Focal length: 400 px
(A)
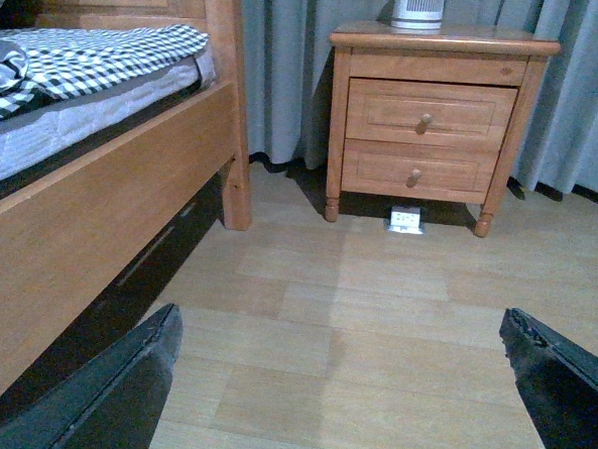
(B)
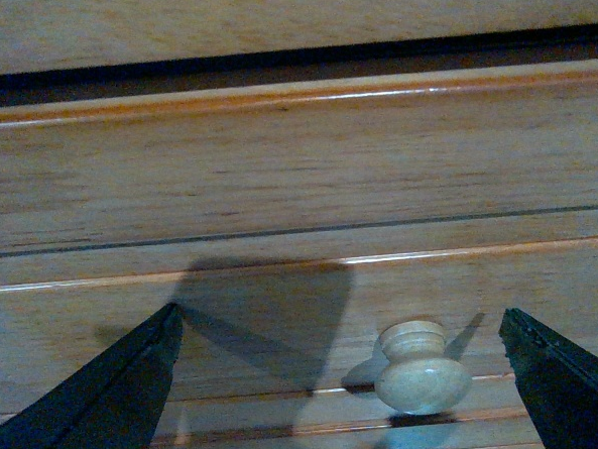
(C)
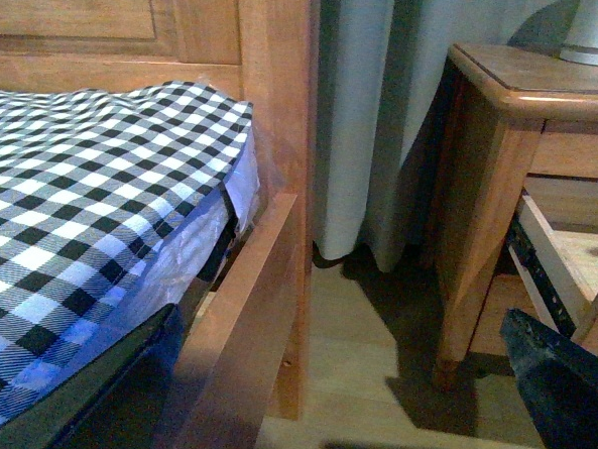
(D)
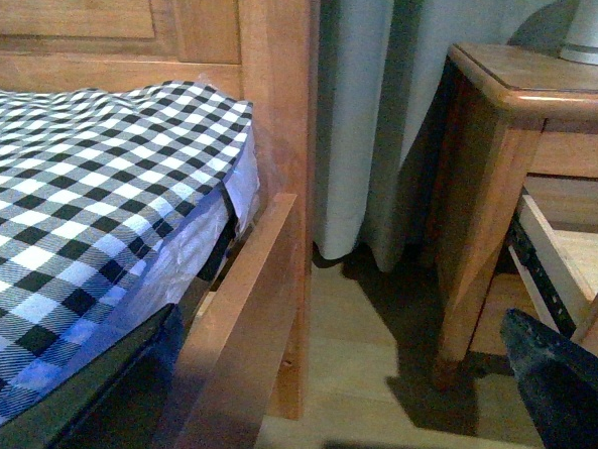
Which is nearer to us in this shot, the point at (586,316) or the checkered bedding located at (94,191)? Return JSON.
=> {"answer": "checkered bedding located at (94,191)"}
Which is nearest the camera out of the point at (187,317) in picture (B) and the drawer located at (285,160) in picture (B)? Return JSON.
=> {"answer": "drawer located at (285,160) in picture (B)"}
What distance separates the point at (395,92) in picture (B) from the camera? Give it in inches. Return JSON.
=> {"answer_in": 2.5}
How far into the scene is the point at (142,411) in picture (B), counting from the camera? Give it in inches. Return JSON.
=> {"answer_in": 3.2}
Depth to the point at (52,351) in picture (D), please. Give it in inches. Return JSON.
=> {"answer_in": 5.6}
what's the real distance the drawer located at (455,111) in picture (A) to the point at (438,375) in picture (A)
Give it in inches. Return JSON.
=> {"answer_in": 23.1}
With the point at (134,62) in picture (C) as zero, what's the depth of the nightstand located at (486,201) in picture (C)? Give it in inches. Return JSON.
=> {"answer_in": 3.4}
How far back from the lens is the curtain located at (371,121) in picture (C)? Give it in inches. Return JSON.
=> {"answer_in": 30.1}
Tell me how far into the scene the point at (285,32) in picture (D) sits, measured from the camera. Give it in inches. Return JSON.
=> {"answer_in": 12.7}
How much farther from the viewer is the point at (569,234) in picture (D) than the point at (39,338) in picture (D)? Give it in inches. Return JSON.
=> {"answer_in": 14.8}
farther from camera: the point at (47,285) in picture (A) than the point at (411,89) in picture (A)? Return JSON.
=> {"answer": false}
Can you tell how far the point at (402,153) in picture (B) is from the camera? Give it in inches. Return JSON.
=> {"answer_in": 2.9}
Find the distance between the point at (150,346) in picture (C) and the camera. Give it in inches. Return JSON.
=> {"answer_in": 3.3}
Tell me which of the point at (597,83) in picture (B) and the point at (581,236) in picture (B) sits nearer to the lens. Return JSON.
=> {"answer": "point at (597,83) in picture (B)"}
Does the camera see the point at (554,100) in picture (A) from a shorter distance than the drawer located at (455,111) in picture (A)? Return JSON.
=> {"answer": false}
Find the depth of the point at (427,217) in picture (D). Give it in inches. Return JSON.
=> {"answer_in": 35.1}
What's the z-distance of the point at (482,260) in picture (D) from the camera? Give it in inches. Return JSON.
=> {"answer_in": 20.0}
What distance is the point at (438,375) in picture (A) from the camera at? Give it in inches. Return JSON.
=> {"answer_in": 27.4}
